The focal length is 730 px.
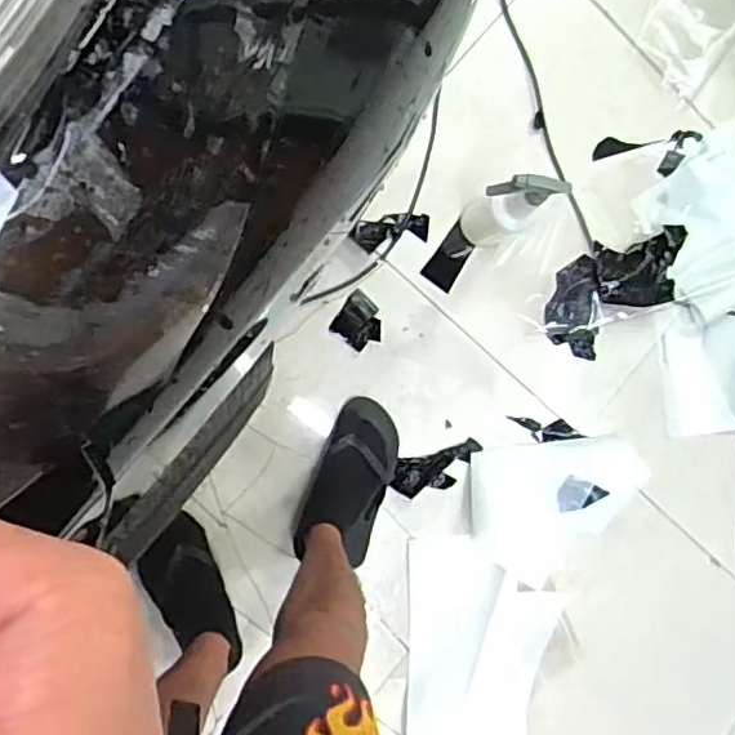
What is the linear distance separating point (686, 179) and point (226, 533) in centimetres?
102.0

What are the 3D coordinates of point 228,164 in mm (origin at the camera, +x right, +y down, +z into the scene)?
(-44, -65, 235)

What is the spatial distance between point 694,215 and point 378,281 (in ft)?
1.949

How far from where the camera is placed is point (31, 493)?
22.3cm

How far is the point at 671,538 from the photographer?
4.256 feet

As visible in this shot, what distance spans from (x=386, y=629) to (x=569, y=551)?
1.148 ft

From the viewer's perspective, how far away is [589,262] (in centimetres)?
126.3

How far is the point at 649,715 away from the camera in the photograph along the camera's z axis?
131.2cm

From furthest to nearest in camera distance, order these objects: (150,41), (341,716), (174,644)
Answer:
(174,644) → (341,716) → (150,41)

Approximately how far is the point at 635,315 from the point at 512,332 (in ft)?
0.720

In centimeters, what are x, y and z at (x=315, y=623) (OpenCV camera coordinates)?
(-5.6, 27.6, 78.9)

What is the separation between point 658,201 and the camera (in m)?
1.279

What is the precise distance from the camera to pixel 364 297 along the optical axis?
122.1cm

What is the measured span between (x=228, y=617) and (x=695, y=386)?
36.37 inches

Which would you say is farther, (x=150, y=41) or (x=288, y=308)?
(x=288, y=308)

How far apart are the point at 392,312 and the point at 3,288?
3.426ft

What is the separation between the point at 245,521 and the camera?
1.226 metres

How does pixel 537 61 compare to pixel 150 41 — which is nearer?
pixel 150 41

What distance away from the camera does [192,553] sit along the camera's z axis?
1.193m

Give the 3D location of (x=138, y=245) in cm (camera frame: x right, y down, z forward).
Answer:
(-6.9, -3.7, 22.1)

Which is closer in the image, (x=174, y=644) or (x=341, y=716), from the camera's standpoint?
(x=341, y=716)

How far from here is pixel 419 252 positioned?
1.228 m

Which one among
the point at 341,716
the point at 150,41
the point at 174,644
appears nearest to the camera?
the point at 150,41
